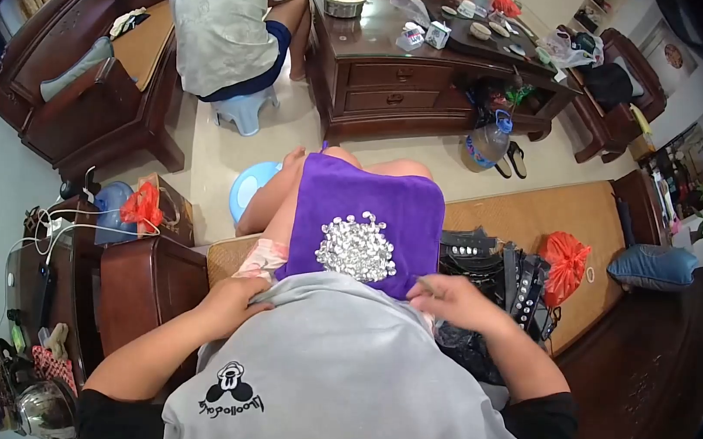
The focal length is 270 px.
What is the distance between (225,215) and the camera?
1067mm

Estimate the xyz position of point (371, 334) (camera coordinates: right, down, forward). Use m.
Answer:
(0.025, 0.137, 0.298)

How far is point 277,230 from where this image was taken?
0.438m

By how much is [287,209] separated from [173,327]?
26.9 centimetres

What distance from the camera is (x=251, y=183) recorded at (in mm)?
857

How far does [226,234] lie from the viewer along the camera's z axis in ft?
3.458

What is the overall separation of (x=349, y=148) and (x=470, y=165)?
617mm

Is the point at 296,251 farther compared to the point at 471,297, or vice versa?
the point at 296,251

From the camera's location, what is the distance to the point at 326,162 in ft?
1.489

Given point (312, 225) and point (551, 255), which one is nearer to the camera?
point (312, 225)

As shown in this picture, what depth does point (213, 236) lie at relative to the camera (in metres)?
1.037

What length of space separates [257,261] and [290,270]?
68mm

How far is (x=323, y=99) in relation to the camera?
1.027 meters

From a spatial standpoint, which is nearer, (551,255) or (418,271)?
(418,271)

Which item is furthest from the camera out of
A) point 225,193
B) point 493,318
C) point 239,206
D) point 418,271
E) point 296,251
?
point 225,193

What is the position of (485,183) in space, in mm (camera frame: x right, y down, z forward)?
(672, -184, 1207)

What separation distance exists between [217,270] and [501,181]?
1.334 m

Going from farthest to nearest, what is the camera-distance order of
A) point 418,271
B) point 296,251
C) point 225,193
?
1. point 225,193
2. point 418,271
3. point 296,251

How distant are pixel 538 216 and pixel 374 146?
2.661 ft

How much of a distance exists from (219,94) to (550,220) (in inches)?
51.56

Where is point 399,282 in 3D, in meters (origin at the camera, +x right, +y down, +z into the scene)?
(0.082, 0.107, 0.439)

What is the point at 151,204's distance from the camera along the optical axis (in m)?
0.666

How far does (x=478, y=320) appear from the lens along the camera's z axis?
312mm
